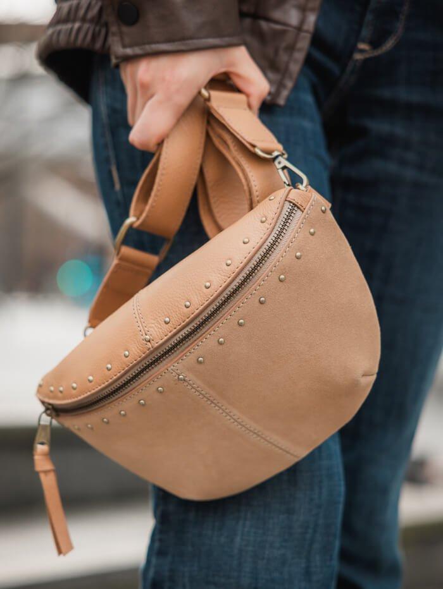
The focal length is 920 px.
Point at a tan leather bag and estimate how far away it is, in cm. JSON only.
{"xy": [218, 323], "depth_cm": 65.1}
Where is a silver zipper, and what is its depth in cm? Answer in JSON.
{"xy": [195, 327], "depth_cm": 65.4}
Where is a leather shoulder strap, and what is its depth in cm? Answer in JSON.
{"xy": [174, 176], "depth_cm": 72.4}
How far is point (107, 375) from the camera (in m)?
0.676
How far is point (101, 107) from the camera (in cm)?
75.9
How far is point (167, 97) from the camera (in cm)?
70.0
